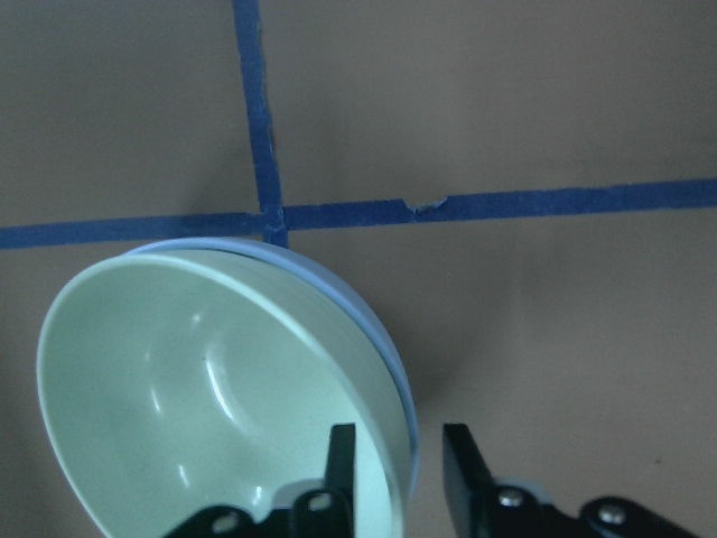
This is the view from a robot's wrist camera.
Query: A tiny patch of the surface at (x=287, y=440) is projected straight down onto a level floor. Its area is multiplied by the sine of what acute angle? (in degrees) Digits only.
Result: 75
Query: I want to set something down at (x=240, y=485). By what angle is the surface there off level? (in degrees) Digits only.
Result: 43
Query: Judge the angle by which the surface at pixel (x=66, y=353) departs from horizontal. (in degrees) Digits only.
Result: 56
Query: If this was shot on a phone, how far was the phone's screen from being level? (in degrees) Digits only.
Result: 19
